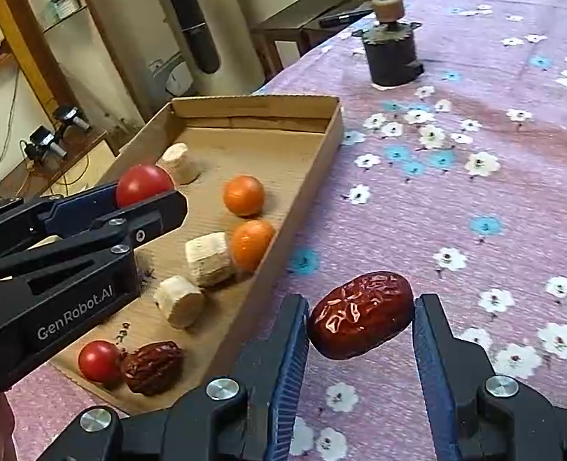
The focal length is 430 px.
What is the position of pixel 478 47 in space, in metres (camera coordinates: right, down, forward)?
(0.226, -0.216, 0.441)

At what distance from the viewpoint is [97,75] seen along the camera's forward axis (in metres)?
1.923

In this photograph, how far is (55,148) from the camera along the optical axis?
1.660 meters

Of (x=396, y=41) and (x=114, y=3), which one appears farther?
(x=114, y=3)

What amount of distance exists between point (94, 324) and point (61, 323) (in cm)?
1.4

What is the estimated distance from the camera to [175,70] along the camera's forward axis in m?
2.222

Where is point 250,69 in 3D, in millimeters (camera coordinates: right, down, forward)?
(-187, -809, 2084)

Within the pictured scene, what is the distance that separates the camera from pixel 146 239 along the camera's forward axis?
182mm

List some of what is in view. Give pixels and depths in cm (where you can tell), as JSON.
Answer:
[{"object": "wrinkled red date", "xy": [361, 314], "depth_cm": 11.7}, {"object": "tray", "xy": [318, 141]}]

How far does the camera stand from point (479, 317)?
233 millimetres

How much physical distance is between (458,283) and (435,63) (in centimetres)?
29.8

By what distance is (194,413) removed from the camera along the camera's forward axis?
7.6 centimetres

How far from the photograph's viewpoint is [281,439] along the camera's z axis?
7.8cm

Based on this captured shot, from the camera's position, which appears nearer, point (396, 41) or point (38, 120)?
point (396, 41)

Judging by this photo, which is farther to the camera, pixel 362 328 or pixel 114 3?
pixel 114 3

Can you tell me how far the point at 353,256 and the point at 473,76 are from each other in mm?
255

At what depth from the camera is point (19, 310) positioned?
108mm

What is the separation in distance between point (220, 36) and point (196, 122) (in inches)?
64.80
